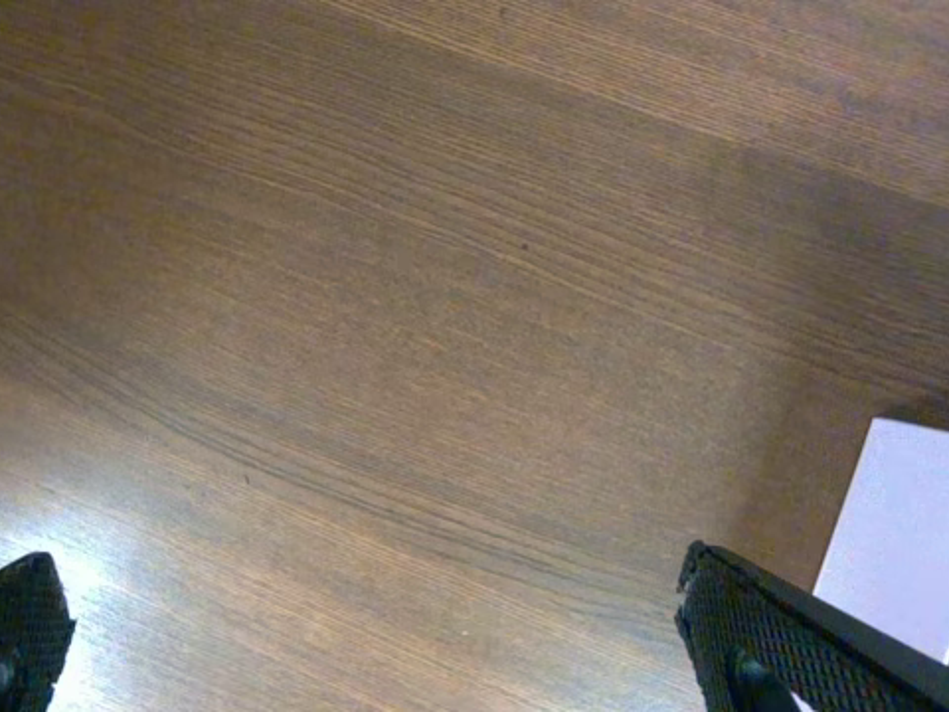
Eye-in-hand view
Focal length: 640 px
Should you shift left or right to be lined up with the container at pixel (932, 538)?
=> Right.
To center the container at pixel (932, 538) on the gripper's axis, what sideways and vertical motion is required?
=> 241 millimetres to the right, 121 millimetres down.
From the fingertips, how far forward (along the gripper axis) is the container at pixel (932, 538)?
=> 144 millimetres.
